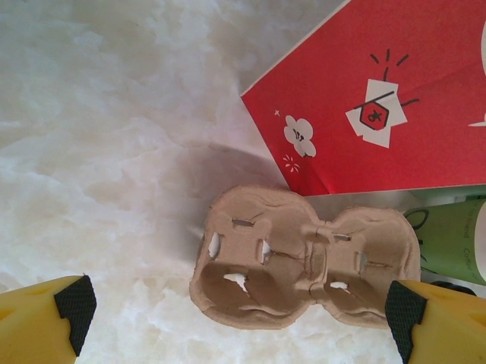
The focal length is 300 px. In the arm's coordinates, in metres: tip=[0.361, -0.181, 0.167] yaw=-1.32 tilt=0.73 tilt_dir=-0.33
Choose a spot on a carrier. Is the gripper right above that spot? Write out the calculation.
Carrier: pixel (304, 262)
Where the gripper would land: (152, 253)
Error right in the picture ≈ 0.118 m
Error up in the picture ≈ -0.008 m
Picture right, in the arm's axes = (cos(yaw), sin(yaw)) = (cos(-1.32), sin(-1.32)) = (0.248, -0.969)
Picture up, in the arm's axes = (-sin(yaw), cos(yaw)) = (0.969, 0.248)
Move = error right × picture right + error up × picture up = 0.118 × (0.248, -0.969) + (-0.008) × (0.969, 0.248) = (0.022, -0.116) m
Goal = tip + move = (0.361, -0.181) + (0.022, -0.116) = (0.383, -0.297) m
Distance to move = √(0.022² + (-0.116)²) = 0.118 m
Lined up (within 0.02 m)? 0.118 ≥ 0.02, so no
